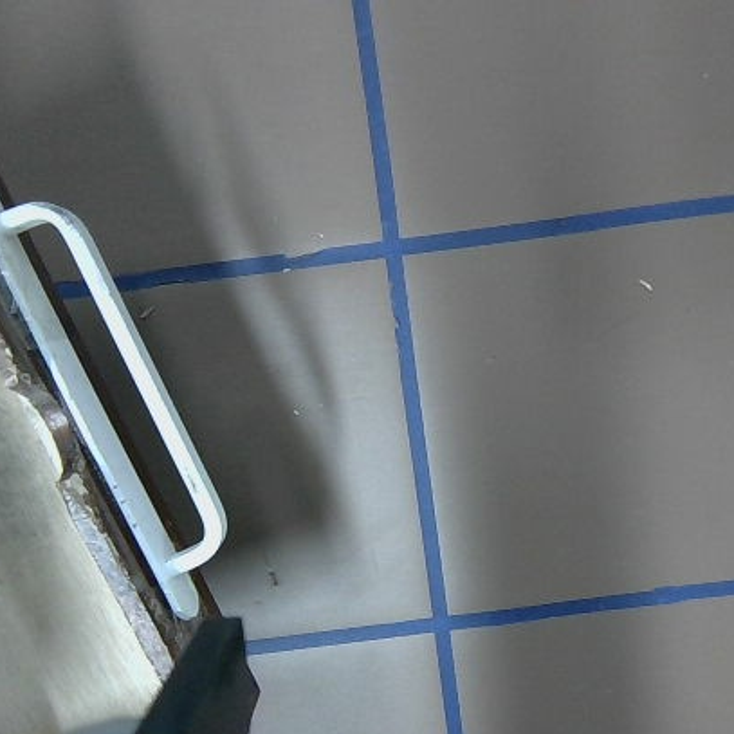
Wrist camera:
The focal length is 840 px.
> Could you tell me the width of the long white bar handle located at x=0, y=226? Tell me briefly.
I'd put it at 3.7 centimeters.
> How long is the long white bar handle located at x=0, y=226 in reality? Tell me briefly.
My estimate is 16.3 centimeters.
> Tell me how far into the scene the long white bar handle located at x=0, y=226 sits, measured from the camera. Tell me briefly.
It's roughly 33.8 centimeters from the lens.
